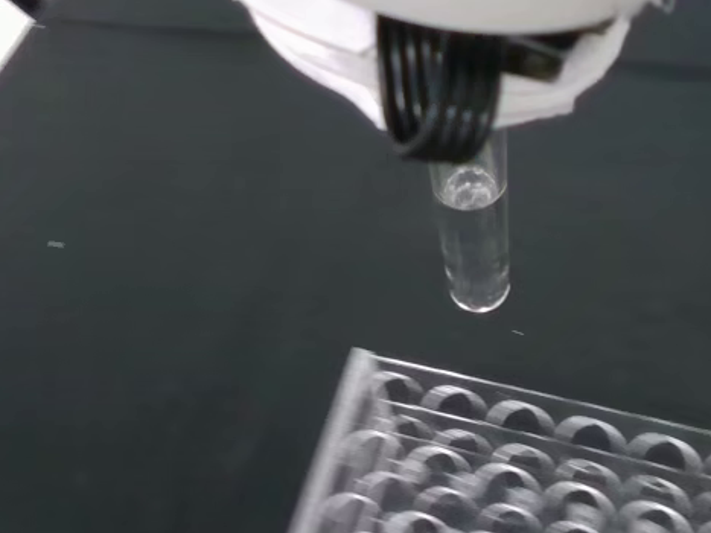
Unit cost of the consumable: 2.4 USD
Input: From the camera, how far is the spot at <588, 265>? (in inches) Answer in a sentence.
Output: The spot at <588, 265> appears at a camera distance of 17.5 inches.
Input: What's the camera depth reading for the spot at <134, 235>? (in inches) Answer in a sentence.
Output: The photo places the spot at <134, 235> at a depth of 19.5 inches.
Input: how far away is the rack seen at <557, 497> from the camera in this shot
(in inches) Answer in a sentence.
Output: The distance between the lens and the rack seen at <557, 497> is 15.0 inches.
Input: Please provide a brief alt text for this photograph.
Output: A robotic gripper holds a transparent vessel containing clear liquid above a dark surface, near a clear plastic holder.
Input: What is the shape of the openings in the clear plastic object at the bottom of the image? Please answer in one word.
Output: Circular
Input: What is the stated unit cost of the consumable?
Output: The stated unit cost of the consumable is 2.4 USD.
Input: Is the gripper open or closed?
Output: The gripper is closed around the object that it is holding.
